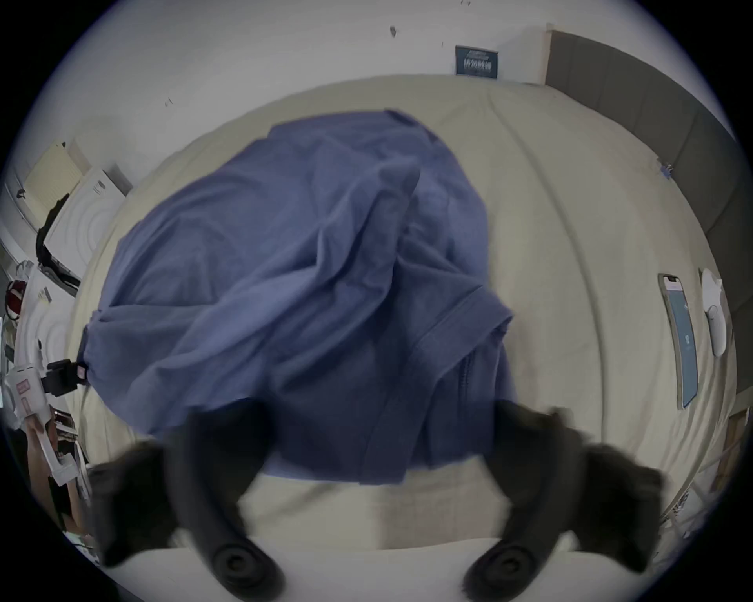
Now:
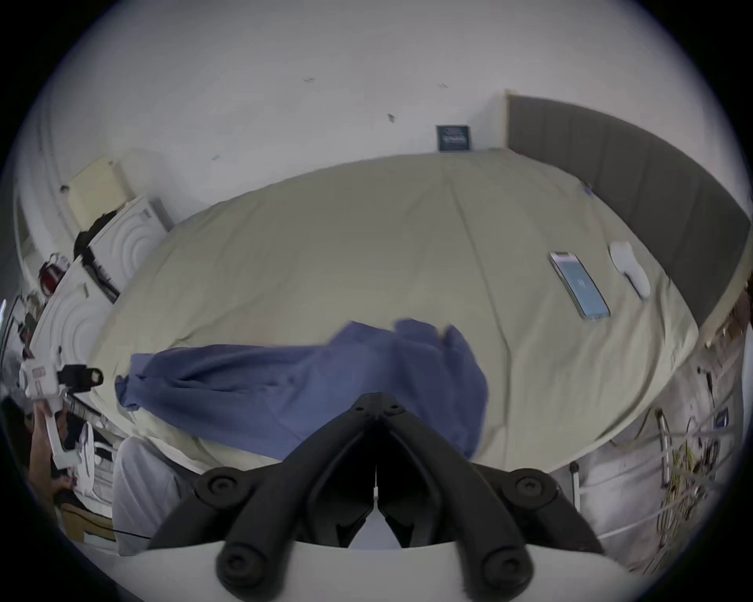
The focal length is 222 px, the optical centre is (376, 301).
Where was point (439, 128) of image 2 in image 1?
[458, 49]
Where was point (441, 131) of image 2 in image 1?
[460, 53]
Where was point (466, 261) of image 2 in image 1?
[566, 277]
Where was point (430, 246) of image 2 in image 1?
[485, 221]
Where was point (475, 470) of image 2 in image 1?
on the gripper
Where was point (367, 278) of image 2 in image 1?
hidden
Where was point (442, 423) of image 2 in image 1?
out of view
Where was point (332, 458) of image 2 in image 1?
on the gripper
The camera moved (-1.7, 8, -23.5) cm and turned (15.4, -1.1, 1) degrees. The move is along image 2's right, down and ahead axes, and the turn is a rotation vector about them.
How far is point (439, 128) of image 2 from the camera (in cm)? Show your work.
Match in image 1: (458, 49)
Lens distortion: too large to triangulate
Depth: about 86.7 cm
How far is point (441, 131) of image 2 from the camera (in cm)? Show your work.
Match in image 1: (460, 53)
Lens distortion: too large to triangulate
Depth: about 87.5 cm
